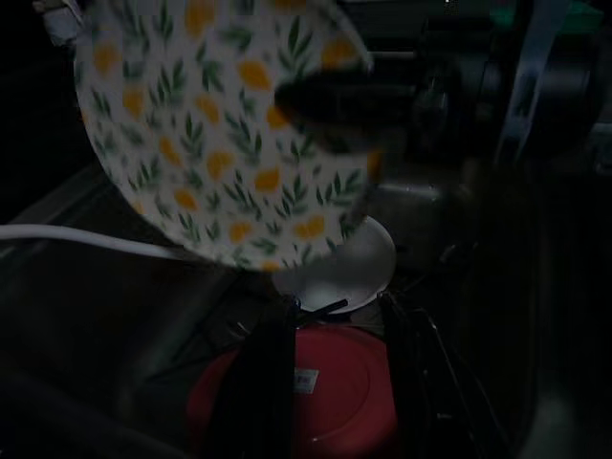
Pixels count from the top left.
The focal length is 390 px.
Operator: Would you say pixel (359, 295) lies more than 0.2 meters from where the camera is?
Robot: yes
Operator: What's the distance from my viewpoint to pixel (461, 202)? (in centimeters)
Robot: Roughly 52.8 centimeters from the viewpoint.
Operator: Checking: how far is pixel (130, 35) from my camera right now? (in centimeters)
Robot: Pixel (130, 35) sits about 21.6 centimeters away.
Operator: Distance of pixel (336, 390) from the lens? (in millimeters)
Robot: I'd say 329 millimeters.
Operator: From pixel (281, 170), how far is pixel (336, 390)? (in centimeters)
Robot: I'd say 19.9 centimeters.
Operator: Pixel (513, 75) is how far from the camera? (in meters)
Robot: The camera is 0.155 meters from pixel (513, 75).
